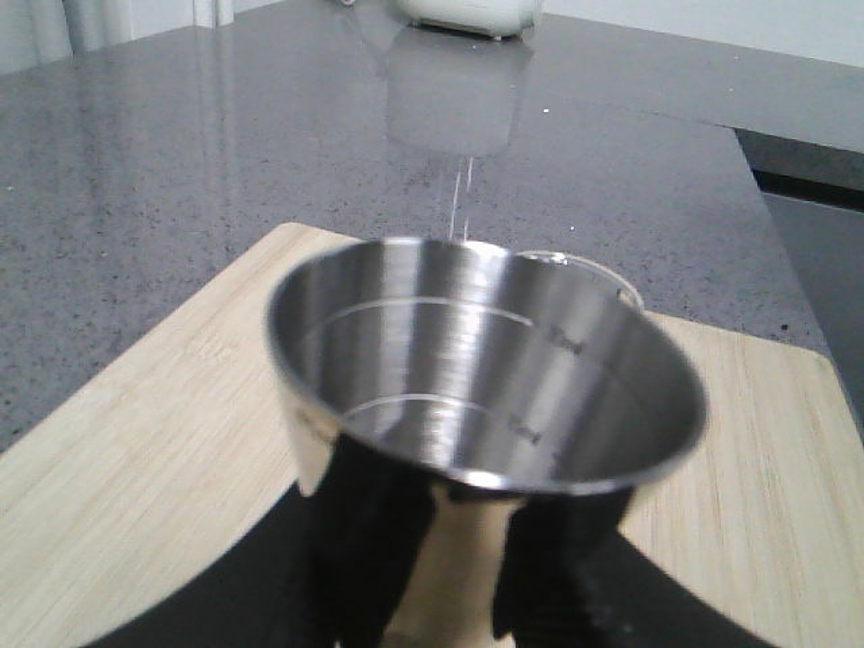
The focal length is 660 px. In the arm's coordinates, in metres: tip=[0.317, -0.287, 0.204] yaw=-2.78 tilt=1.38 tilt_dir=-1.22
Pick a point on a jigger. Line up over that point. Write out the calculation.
Jigger: at (486, 366)
Going straight down, the gripper lands at: (430, 486)
Gap right in the image ≈ 0.007 m
Gap up in the image ≈ -0.002 m
Image right, in the arm's axes = (cos(yaw), sin(yaw)) = (cos(-2.78), sin(-2.78)) = (-0.935, -0.354)
Image up, in the arm's axes = (-sin(yaw), cos(yaw)) = (0.354, -0.935)
Move = gap right * image right + gap up * image up = 0.007 * (-0.935, -0.354) + (-0.002) * (0.354, -0.935) = (-0.007, -0.001) m
Goal = tip + move = (0.317, -0.287) + (-0.007, -0.001) = (0.310, -0.288) m
Length of the move = sqrt((-0.007)^2 + (-0.001)^2) = 0.007 m
Lined up before moving (within 0.02 m)? 0.007 < 0.02, so yes
